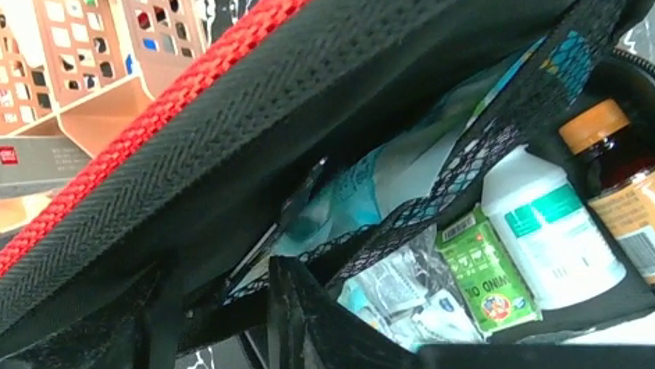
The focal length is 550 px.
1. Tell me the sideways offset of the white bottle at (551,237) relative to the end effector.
15.9 centimetres right.
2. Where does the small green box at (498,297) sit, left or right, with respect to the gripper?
Right.
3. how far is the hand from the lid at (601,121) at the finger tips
22.2 centimetres.
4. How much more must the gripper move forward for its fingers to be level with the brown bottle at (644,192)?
8.0 centimetres.
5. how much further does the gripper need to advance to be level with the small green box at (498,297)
7.0 centimetres.
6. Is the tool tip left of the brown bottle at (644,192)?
Yep.
